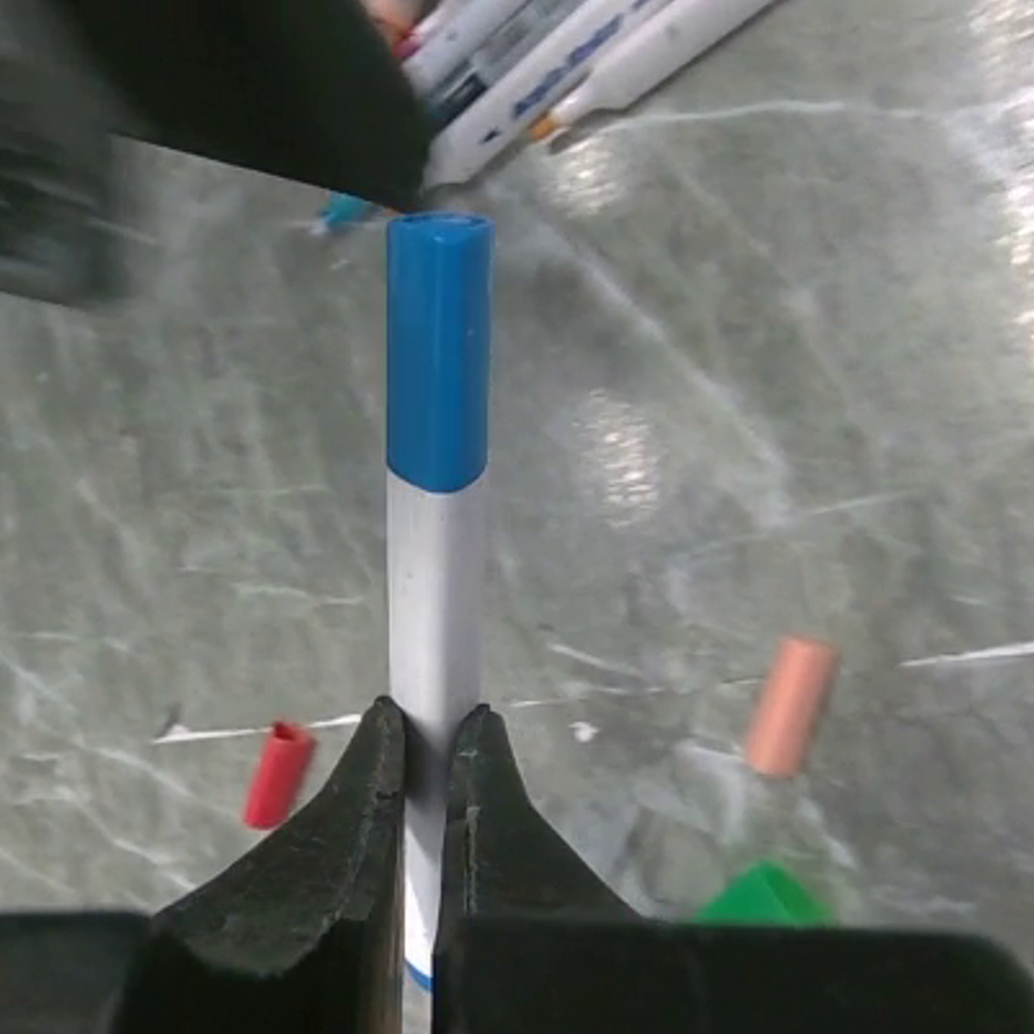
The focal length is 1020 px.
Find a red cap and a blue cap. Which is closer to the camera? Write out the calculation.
Red cap: pixel (290, 743), depth ≈ 29.1 cm
Blue cap: pixel (439, 253), depth ≈ 10.9 cm
Depths: 10.9 < 29.1
Answer: blue cap
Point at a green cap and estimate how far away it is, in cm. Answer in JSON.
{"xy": [767, 898], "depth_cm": 22.4}
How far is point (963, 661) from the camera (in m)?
0.21
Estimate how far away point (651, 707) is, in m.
0.25
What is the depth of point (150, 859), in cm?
32.8
